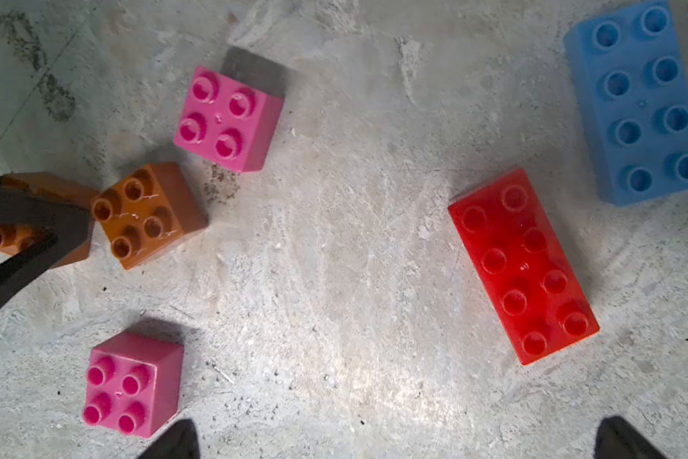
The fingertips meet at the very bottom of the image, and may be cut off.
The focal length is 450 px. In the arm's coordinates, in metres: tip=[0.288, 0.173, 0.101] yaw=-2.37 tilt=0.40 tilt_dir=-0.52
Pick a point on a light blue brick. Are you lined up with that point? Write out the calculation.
Light blue brick: pixel (621, 48)
Spot straight below the gripper: (419, 294)
Error right in the image ≈ 0.069 m
Error up in the image ≈ 0.090 m
Image right, in the arm's axes = (cos(yaw), sin(yaw)) = (cos(-2.37), sin(-2.37)) = (-0.717, -0.697)
Image up, in the arm's axes = (-sin(yaw), cos(yaw)) = (0.697, -0.717)
Move = error right × image right + error up × image up = 0.069 × (-0.717, -0.697) + 0.090 × (0.697, -0.717) = (0.013, -0.113) m
Target = tip + move = (0.288, 0.173) + (0.013, -0.113) = (0.301, 0.060) m
Distance to move = √(0.013² + (-0.113)²) = 0.114 m
Lined up (within 0.02 m)? 0.114 ≥ 0.02, so no
